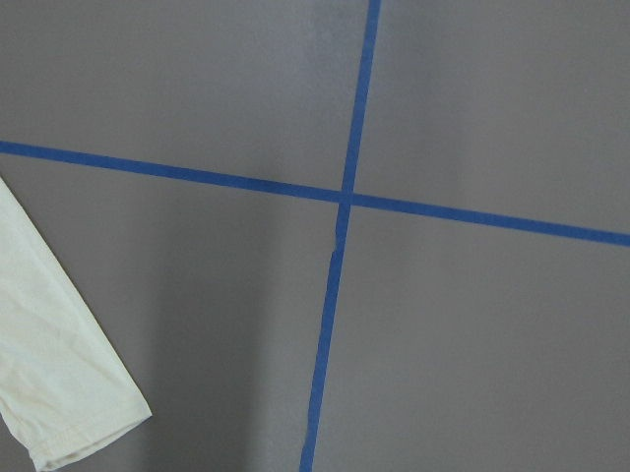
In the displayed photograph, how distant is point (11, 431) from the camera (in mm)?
366

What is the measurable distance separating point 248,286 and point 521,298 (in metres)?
0.226

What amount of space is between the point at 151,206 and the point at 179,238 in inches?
1.43

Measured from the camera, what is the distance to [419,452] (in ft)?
1.213

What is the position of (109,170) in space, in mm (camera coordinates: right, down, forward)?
(-173, -54, 381)

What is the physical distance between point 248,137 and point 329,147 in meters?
0.069

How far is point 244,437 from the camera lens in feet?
1.212

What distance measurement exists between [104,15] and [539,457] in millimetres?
519

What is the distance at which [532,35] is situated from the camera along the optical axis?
0.389m

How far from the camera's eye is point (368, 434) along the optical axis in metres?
0.370

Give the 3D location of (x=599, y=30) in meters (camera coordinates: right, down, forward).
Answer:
(0.244, -0.175, 0.389)

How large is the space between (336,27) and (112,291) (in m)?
0.291

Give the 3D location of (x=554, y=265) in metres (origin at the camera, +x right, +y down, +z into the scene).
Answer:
(0.199, 0.025, 0.379)

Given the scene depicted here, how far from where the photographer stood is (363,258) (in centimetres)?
37.8

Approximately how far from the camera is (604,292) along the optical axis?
378mm

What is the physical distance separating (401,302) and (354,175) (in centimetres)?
11.3

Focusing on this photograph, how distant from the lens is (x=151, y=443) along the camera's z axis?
36.9 centimetres

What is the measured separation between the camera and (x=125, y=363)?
37.3 cm
